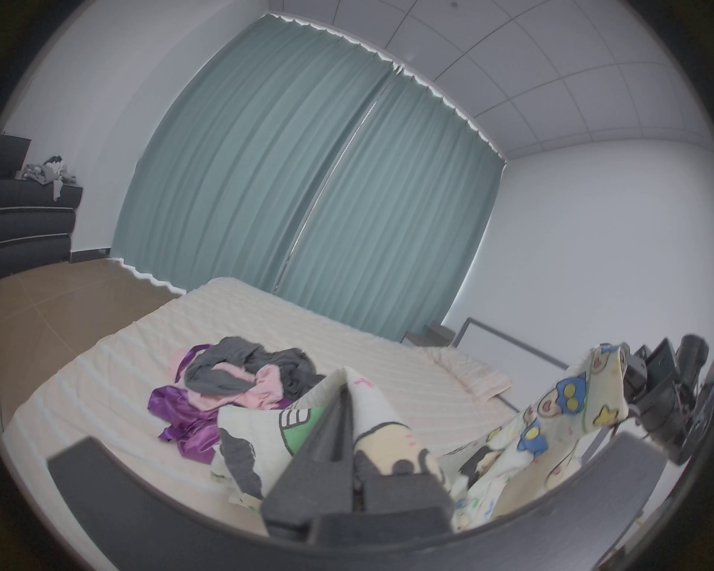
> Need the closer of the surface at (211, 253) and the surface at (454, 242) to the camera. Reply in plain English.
The surface at (211, 253) is in front.
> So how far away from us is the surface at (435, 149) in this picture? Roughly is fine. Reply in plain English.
Looks like 156 cm.
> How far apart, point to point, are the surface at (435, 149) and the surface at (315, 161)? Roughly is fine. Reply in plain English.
118 cm
